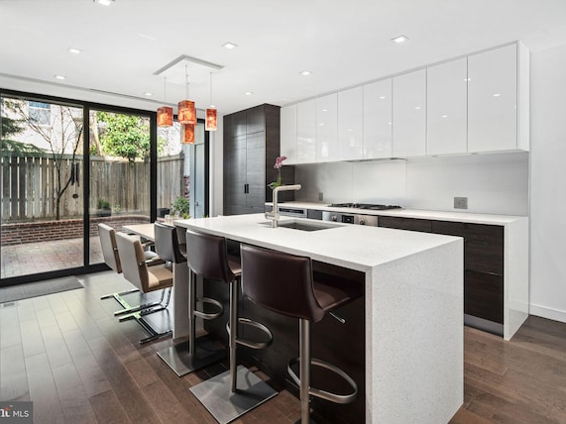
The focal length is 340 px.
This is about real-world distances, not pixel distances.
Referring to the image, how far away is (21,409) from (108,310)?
1.88 m

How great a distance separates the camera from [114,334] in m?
2.83

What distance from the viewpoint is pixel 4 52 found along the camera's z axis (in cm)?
312

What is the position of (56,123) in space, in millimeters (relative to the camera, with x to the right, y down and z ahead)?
(-3030, -1190, 4521)

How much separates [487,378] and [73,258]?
496cm

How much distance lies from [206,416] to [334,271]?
1053mm

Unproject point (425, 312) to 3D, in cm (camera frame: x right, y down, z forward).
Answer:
(69, 49, 164)

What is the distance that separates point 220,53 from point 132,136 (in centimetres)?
257

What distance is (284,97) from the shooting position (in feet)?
15.8

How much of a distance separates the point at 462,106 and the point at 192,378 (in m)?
3.32

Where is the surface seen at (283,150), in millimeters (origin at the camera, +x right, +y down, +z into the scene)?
(15, -976, 5328)

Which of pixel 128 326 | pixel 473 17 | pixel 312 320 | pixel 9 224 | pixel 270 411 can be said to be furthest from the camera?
pixel 9 224

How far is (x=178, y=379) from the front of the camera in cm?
218

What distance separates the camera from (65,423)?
1.77 m

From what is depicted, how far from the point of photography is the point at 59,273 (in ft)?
14.9

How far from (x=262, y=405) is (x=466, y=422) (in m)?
1.10

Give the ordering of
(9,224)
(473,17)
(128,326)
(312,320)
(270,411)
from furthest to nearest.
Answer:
(9,224) > (128,326) > (473,17) > (270,411) > (312,320)

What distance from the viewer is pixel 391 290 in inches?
56.6

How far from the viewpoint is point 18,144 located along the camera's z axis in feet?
13.9

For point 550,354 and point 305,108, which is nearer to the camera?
point 550,354

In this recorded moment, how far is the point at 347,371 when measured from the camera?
5.57ft
